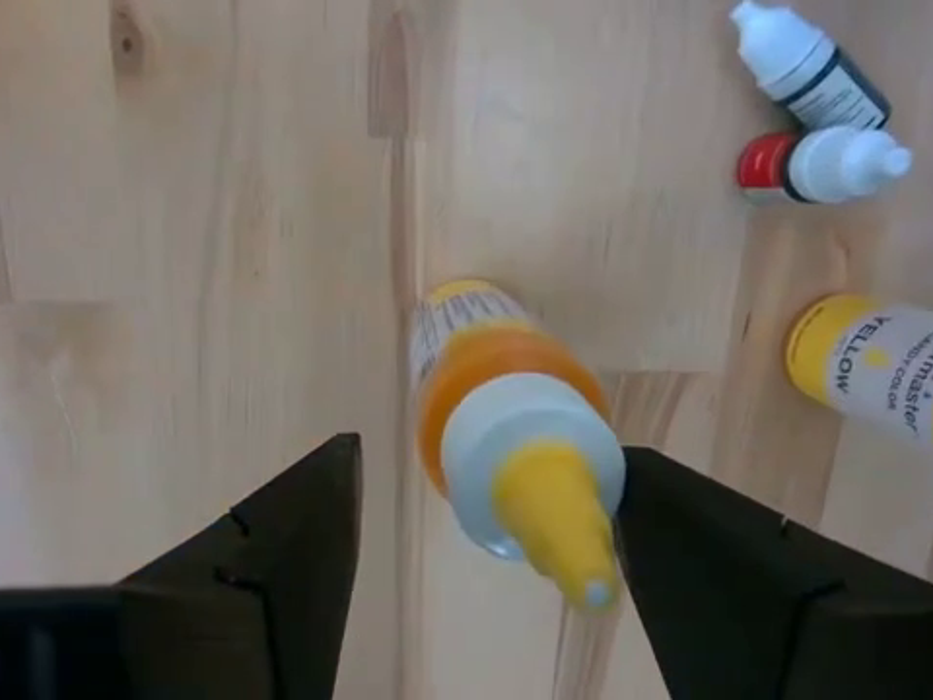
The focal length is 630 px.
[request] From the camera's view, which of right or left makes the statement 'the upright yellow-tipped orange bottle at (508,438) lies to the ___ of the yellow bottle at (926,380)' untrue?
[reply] Right.
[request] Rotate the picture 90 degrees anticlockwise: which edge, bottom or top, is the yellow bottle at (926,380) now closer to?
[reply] Top.
